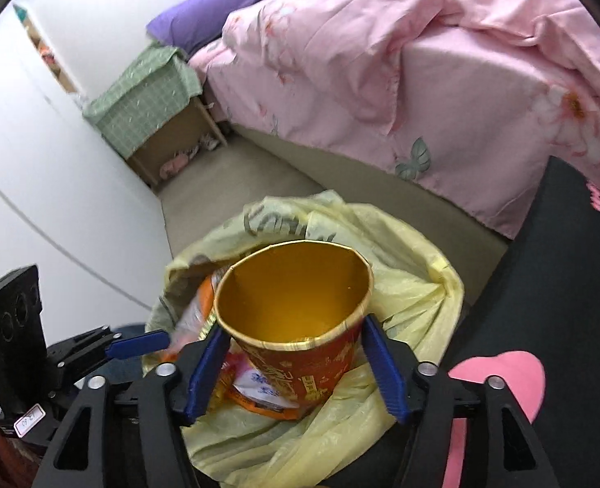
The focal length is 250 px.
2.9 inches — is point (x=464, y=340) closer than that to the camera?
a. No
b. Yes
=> a.
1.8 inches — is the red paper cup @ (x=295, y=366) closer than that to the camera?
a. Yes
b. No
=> b.
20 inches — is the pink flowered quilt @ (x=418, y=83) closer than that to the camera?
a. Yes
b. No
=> a.
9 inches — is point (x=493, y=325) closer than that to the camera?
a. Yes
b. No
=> a.
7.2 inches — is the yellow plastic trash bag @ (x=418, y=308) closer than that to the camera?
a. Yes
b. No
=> a.
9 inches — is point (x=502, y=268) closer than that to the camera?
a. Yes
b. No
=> a.
